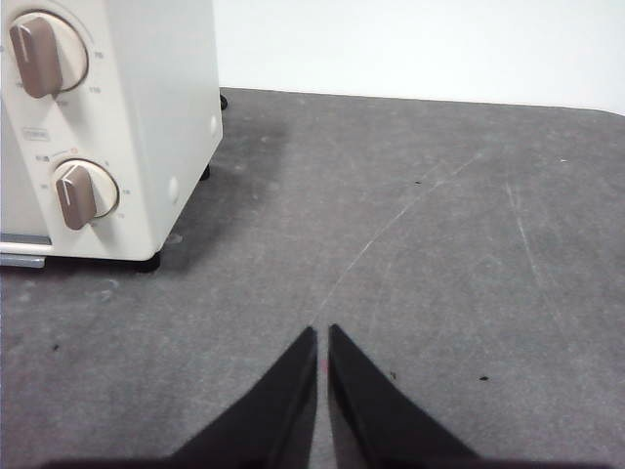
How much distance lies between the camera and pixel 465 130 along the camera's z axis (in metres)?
0.589

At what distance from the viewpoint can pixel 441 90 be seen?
68.3 cm

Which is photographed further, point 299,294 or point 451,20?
point 451,20

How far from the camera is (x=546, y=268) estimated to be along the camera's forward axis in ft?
1.132

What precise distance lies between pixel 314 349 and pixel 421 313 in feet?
0.666

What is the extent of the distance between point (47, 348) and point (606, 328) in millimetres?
349

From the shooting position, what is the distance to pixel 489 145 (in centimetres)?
55.3

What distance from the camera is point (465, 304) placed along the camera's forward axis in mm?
305

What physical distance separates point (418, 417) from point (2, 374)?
252 mm

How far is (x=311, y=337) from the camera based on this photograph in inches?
4.44

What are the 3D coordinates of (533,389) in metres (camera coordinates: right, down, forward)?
(0.120, 0.088, 0.249)

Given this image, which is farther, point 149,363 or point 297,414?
point 149,363

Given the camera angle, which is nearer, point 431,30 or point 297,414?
point 297,414

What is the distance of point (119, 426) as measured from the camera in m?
0.217

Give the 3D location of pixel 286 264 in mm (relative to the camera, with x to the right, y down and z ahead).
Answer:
(-25, 24, 331)

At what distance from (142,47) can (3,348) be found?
187mm

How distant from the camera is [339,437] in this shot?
100mm

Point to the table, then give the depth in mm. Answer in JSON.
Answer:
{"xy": [439, 245], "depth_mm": 362}
